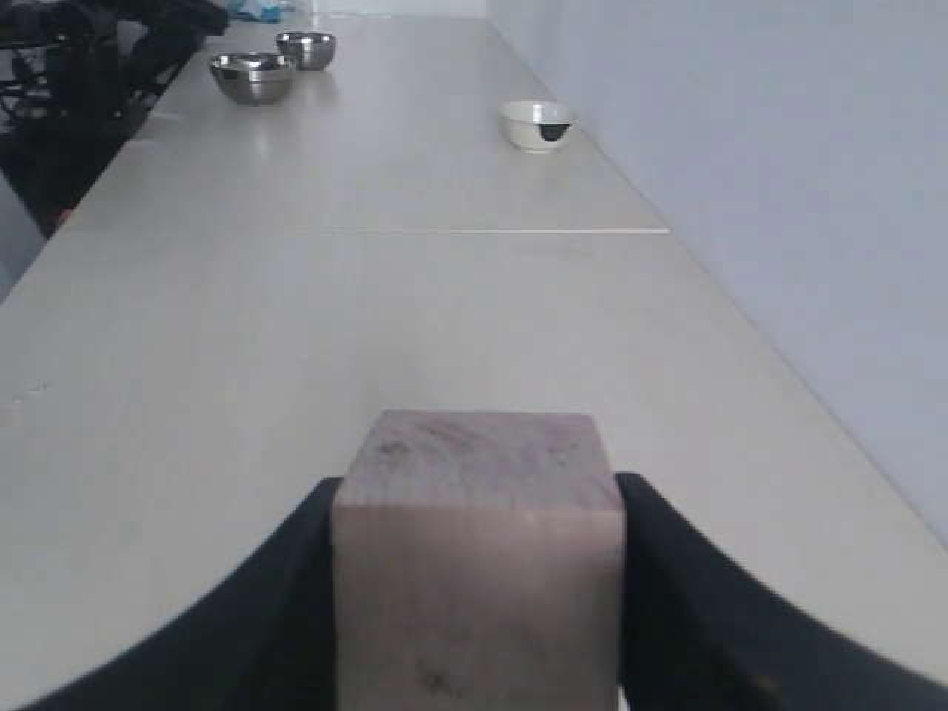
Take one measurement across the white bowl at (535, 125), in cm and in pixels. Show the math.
True size ≈ 10.5 cm
Opposite edges: (504, 126), (571, 126)
Size in pixels = 571 - 504 = 67 px
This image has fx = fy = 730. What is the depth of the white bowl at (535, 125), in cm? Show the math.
Depth = focal length · true size / size in pixels = 730 · 10.5 / 67 = 114.4 cm
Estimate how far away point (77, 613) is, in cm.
41.2
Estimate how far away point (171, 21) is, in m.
1.108
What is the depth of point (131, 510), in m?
0.478
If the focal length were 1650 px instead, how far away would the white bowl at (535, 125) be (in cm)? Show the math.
Depth = focal length · true size / size in pixels = 1650 · 10.5 / 67 = 258.6 cm
